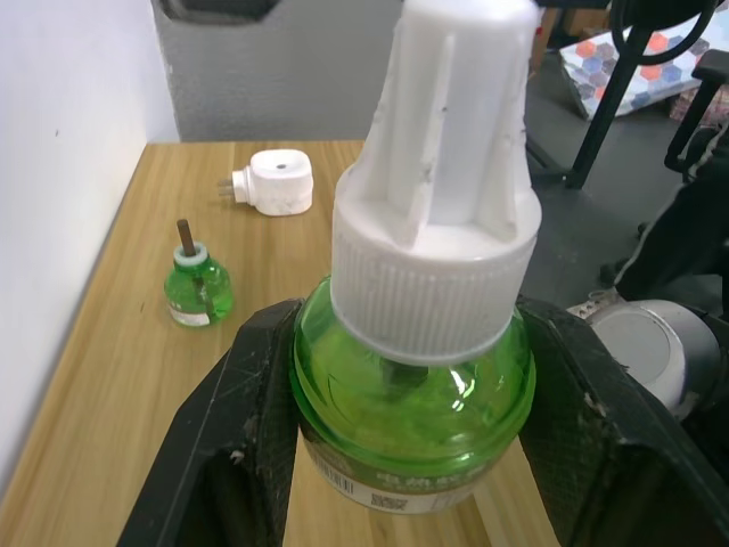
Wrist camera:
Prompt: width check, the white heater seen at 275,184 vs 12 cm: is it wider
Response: no

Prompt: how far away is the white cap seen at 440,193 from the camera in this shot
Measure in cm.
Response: 5.7 cm

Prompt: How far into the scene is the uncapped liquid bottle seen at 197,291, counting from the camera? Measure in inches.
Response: 11.0 in

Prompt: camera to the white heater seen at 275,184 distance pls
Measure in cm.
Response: 37.9 cm

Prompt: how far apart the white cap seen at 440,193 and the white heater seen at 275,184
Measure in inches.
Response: 13.3 in

